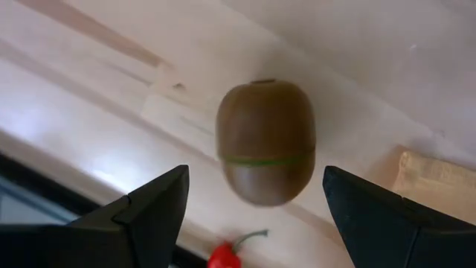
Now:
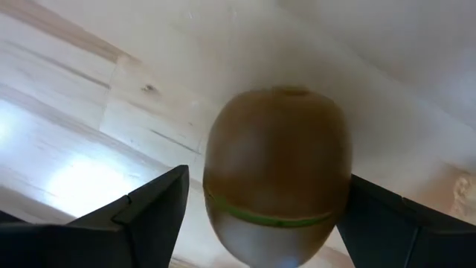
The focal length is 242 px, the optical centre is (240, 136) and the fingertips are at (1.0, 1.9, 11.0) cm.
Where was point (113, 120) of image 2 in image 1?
[152, 109]
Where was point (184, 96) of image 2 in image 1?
[203, 91]
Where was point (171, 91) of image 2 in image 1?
[194, 87]
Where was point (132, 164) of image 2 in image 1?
[166, 145]
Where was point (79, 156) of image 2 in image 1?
[125, 138]
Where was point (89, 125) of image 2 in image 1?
[134, 113]
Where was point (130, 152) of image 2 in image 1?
[165, 135]
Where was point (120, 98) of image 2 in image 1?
[157, 92]
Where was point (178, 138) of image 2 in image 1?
[199, 123]
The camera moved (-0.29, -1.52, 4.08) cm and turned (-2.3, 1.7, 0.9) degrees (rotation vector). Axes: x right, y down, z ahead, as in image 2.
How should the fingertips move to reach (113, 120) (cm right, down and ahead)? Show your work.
In image 1: (152, 109)
Lens distortion: small
Corrected for the turn = (152, 109) rotated by (2.3, -1.7, -0.9) degrees = (143, 100)
Shift in x = 143 - 113 = 30 px
Pixels from centre = 143 - 240 = -97 px
Depth = (focal length · move right - pixels from centre · move ahead) / shift = (242 · (-0.29) - (-97) · 4.08) / 30 = (-70.18 - (-395.76)) / 30 = 325.58 / 30 = 10.9 cm
Right of the camera = (x - centre x) · depth / focal length = (113 - 240) · 10.9 / 242 = -5.7 cm
Down from the camera = (y - centre y) · depth / focal length = (120 - 136) · 10.9 / 242 = -0.7 cm
From the fingertips = (right, down, depth) - fingertips = (-5.7, -0.7, 10.9) - (1.0, 1.9, 11.0) = (-6.7, -2.6, -0.1) cm
If I closed now, would that point be between the fingertips? no
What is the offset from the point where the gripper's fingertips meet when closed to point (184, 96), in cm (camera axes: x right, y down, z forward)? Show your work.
In image 1: (203, 91)
Lens distortion: small
Corrected for the turn = (203, 91) rotated by (2.3, -1.7, -0.9) degrees = (194, 81)
Shift in y = 81 - 96 = -15 px
Pixels from centre = 81 - 136 = -55 px
Depth = (focal length · move down - pixels from centre · move ahead) / shift = (242 · (-1.52) - (-55) · 4.08) / (-15) = (-367.84 - (-224.4)) / (-15) = -143.44 / (-15) = 9.6 cm
Right of the camera = (x - centre x) · depth / focal length = (184 - 240) · 9.6 / 242 = -2.2 cm
Down from the camera = (y - centre y) · depth / focal length = (96 - 136) · 9.6 / 242 = -1.6 cm
From the fingertips = (right, down, depth) - fingertips = (-2.2, -1.6, 9.6) - (1.0, 1.9, 11.0) = (-3.2, -3.5, -1.4) cm
If I closed now, would that point be between the fingertips? no
